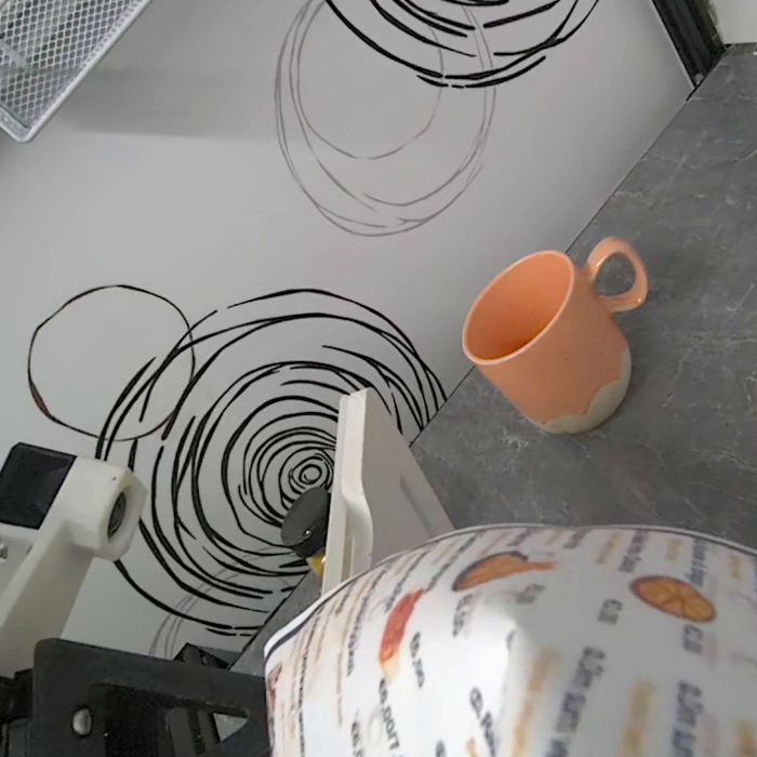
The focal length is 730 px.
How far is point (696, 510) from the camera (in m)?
0.421
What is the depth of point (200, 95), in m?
0.539
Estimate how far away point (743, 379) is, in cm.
45.3
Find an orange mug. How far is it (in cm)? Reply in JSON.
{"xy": [548, 349], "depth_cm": 44.9}
